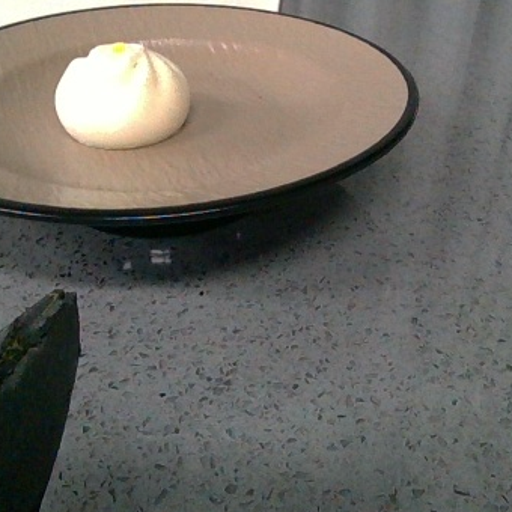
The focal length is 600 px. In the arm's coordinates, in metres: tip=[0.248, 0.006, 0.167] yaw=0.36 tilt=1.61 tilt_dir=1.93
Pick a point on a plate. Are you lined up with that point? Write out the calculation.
Plate: at (298, 103)
Where the gripper would land, going straight down: below the picture
Offset right in the picture ~ 0.012 m
Offset up in the picture ~ 0.195 m
Picture right, in the arm's axes = (cos(yaw), sin(yaw)) = (cos(0.36), sin(0.36)) = (0.936, 0.352)
Picture up, in the arm's axes = (-sin(yaw), cos(yaw)) = (-0.352, 0.936)
Move = offset right * picture right + offset up * picture up = 0.012 * (0.936, 0.352) + 0.195 * (-0.352, 0.936) = (-0.057, 0.187) m
New position = tip + move = (0.248, 0.006) + (-0.057, 0.187) = (0.191, 0.193) m
Length of the move = sqrt((-0.057)**2 + 0.187**2) = 0.195 m
Lined up (within 0.02 m)? 0.195 >= 0.02, so no
